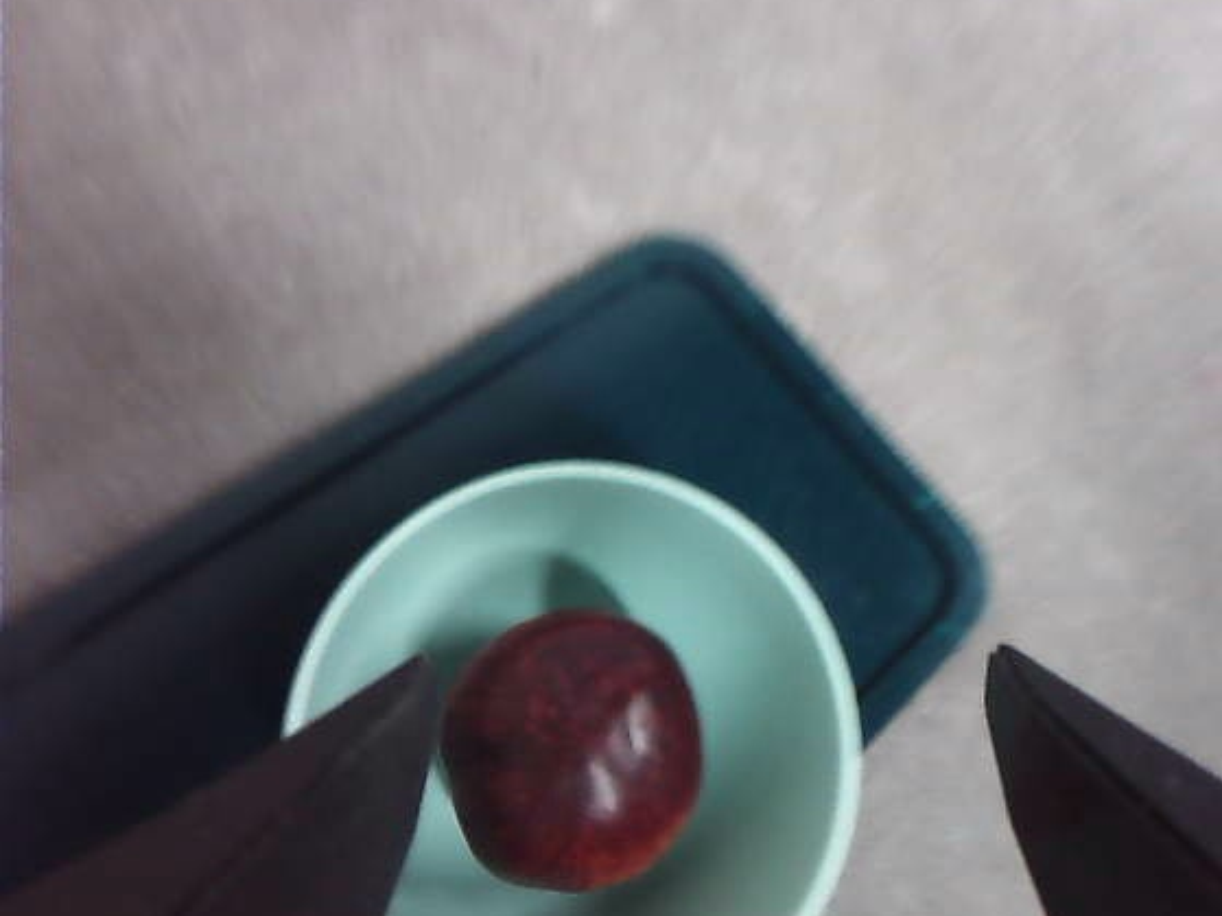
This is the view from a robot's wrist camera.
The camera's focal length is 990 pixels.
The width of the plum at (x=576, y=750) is 5.6cm.
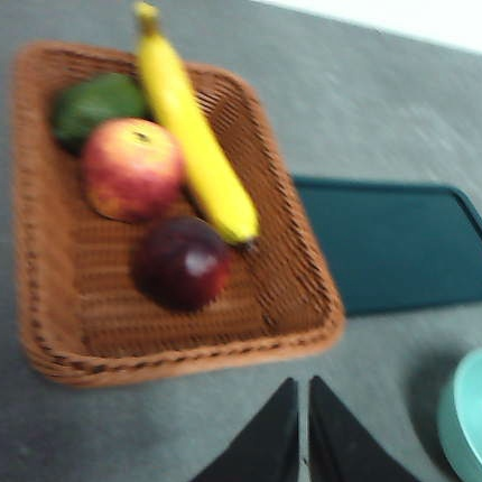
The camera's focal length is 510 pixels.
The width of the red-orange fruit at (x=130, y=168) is 6.8cm.
